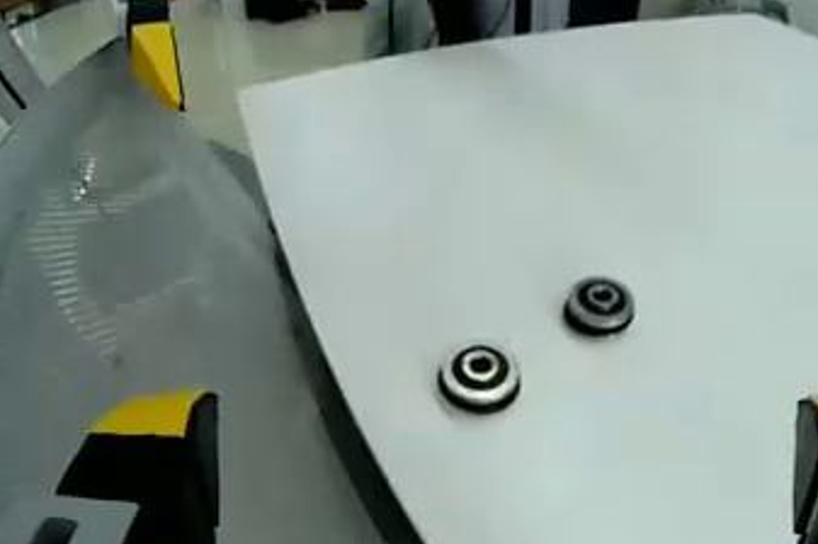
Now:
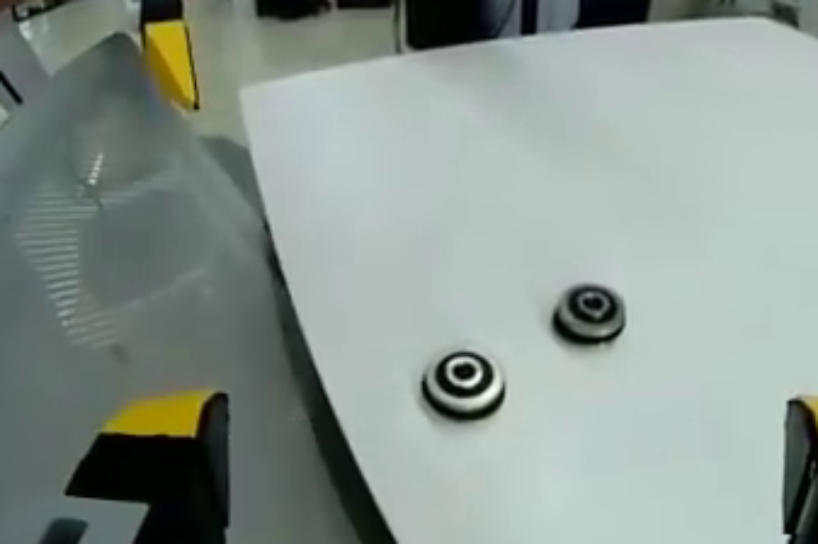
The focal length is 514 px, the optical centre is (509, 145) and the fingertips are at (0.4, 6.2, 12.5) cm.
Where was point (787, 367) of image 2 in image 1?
[791, 363]
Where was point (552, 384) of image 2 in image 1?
[564, 377]
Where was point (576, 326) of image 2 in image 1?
[586, 318]
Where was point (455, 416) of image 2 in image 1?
[471, 409]
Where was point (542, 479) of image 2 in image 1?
[559, 468]
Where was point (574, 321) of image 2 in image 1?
[583, 313]
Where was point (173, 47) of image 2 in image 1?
[160, 49]
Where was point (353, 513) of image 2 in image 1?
[371, 508]
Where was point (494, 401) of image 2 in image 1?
[510, 394]
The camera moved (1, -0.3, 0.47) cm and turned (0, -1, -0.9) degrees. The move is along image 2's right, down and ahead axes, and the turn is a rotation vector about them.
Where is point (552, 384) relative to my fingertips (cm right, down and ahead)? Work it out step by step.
Match in image 1: (564, 377)
Lens distortion: too large to triangulate
Depth by eye: about 26.9 cm
Right of the camera: about 2.4 cm
Down from the camera: about 13.6 cm
From the fingertips = (right, down, depth) - fingertips = (2.4, 13.6, 26.9) - (0.4, 6.2, 12.5) = (2.0, 7.4, 14.4) cm
If I closed now, would that point be between the fingertips? no
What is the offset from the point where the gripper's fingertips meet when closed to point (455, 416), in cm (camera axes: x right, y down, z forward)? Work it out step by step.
Match in image 1: (471, 409)
Lens distortion: too large to triangulate
Depth by eye: about 23.8 cm
Right of the camera: about -2.8 cm
Down from the camera: about 14.0 cm
From the fingertips = (right, down, depth) - fingertips = (-2.8, 14.0, 23.8) - (0.4, 6.2, 12.5) = (-3.2, 7.8, 11.3) cm
If I closed now, would that point be between the fingertips? no
